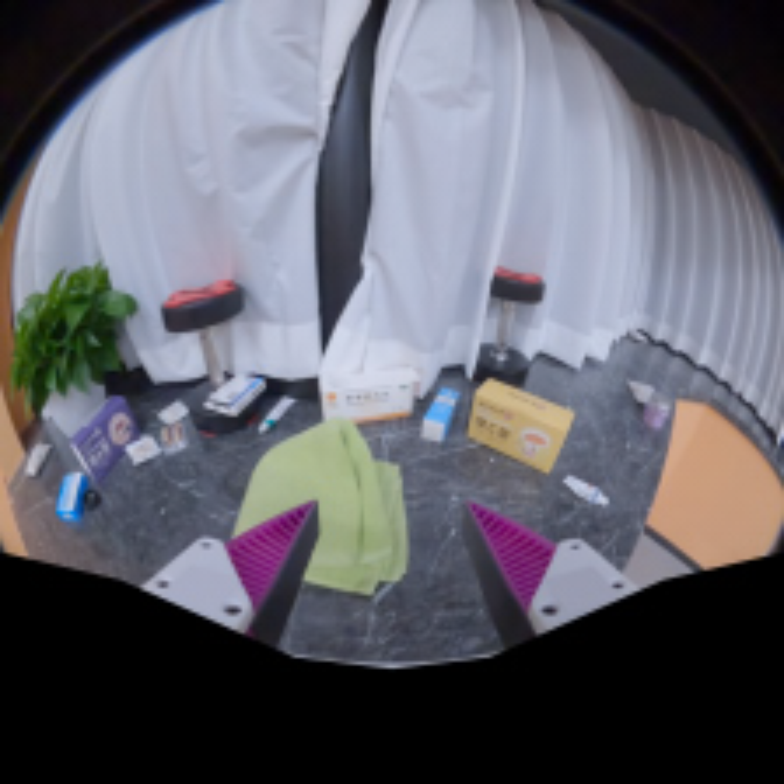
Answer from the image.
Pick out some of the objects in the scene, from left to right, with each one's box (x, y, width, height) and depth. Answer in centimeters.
1. red black stool: [161, 280, 101, 154]; 40.6 cm
2. blue white box: [203, 374, 63, 42]; 51.2 cm
3. green cloth: [234, 420, 176, 175]; 34.3 cm
4. white tube: [259, 396, 35, 38]; 58.5 cm
5. white orange box: [318, 368, 102, 56]; 55.9 cm
6. blue white box: [420, 388, 38, 53]; 53.1 cm
7. yellow box: [469, 378, 105, 94]; 47.8 cm
8. red black stool: [472, 266, 74, 119]; 72.3 cm
9. white tube: [564, 476, 45, 32]; 41.0 cm

